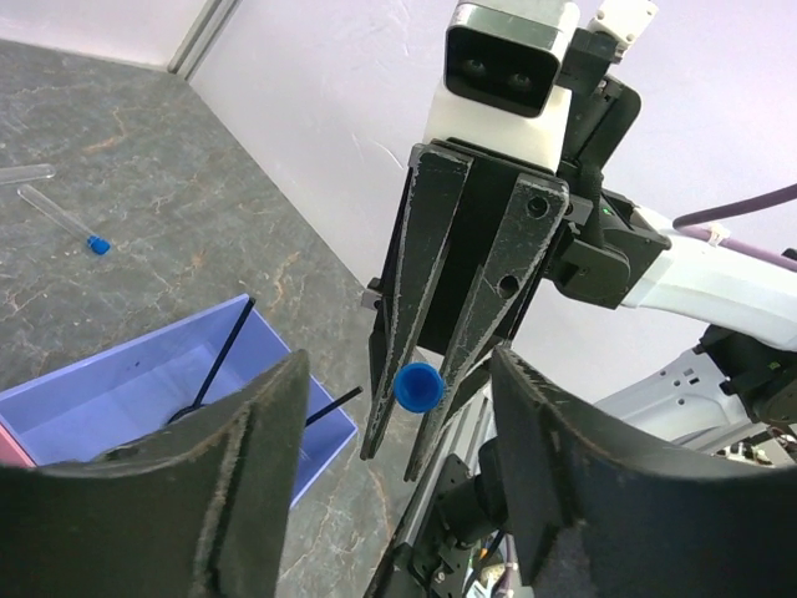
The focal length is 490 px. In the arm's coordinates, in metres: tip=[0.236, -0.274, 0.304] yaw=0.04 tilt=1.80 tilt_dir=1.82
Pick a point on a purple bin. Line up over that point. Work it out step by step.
Purple bin: at (108, 399)
Spot straight below the gripper: below the image
Error right in the image ≈ -0.059 m
Error up in the image ≈ 0.162 m
Image right, in the arm's axes = (cos(yaw), sin(yaw)) = (cos(0.04), sin(0.04)) = (0.999, 0.040)
Image up, in the arm's axes = (-sin(yaw), cos(yaw)) = (-0.040, 0.999)
Move = error right · image right + error up · image up = -0.059 · (0.999, 0.040) + 0.162 · (-0.040, 0.999) = (-0.065, 0.159) m
Target = tip + move = (0.236, -0.274) + (-0.065, 0.159) = (0.171, -0.115) m
Length of the move = √((-0.065)² + 0.159²) = 0.172 m
Already lined up (within 0.02 m)? 0.172 ≥ 0.02, so no
